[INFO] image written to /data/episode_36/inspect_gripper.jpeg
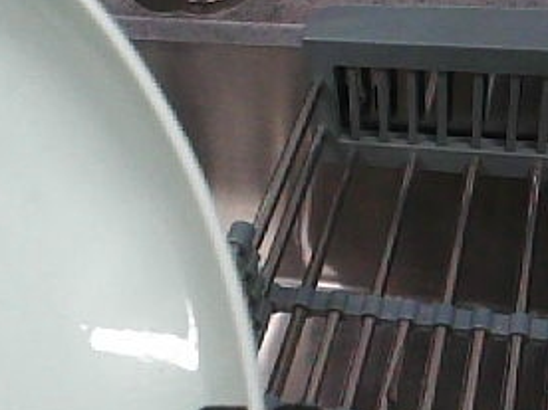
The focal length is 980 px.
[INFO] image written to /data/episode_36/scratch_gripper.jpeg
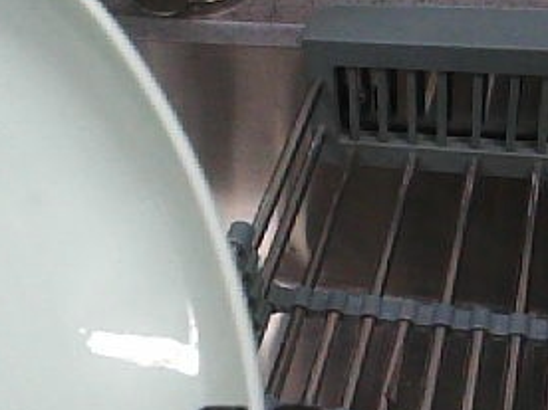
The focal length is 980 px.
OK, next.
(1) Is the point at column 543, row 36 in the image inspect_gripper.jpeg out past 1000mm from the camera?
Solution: No.
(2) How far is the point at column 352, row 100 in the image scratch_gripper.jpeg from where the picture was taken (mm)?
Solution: ~569mm.
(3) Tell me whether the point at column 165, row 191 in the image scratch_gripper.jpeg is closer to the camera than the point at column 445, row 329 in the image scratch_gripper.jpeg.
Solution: Yes.
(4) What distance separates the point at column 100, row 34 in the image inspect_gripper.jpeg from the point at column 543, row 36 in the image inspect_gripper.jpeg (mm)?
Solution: ~413mm.
